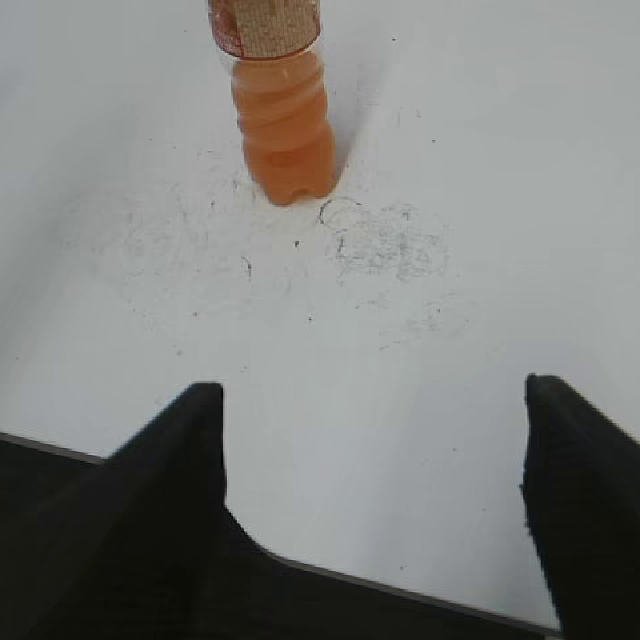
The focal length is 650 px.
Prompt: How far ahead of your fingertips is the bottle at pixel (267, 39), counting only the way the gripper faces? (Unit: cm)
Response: The approach depth from the fingertips to the bottle at pixel (267, 39) is about 24.7 centimeters.

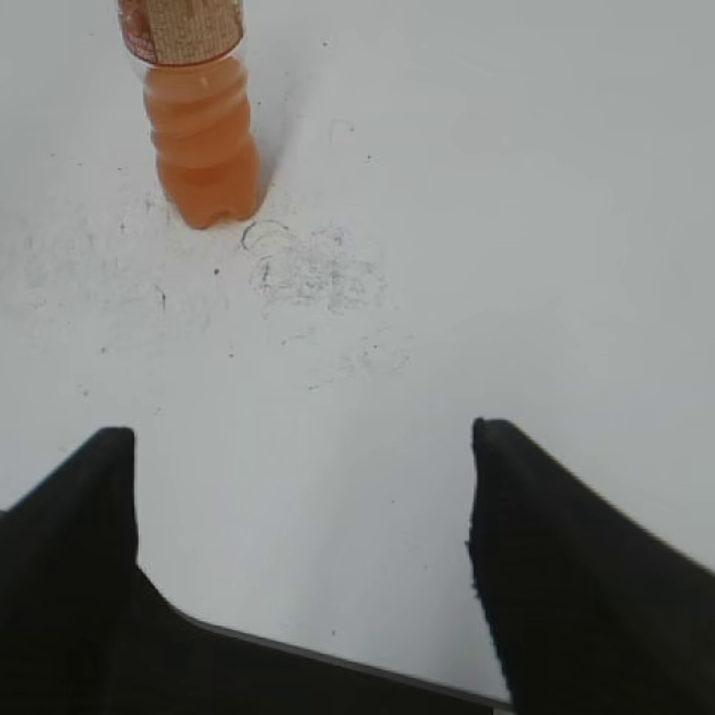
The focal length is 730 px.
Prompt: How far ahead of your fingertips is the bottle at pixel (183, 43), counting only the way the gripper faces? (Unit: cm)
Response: The approach depth from the fingertips to the bottle at pixel (183, 43) is about 24.7 centimeters.

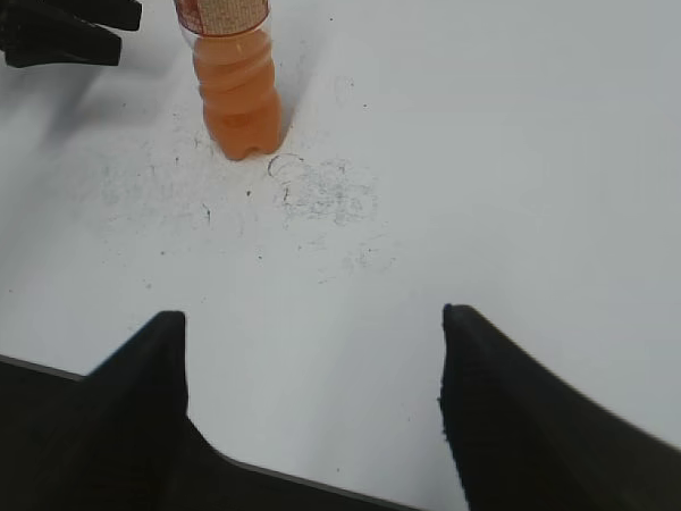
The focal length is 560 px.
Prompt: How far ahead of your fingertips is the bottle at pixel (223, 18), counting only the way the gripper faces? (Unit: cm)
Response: The approach depth from the fingertips to the bottle at pixel (223, 18) is about 24.6 centimeters.

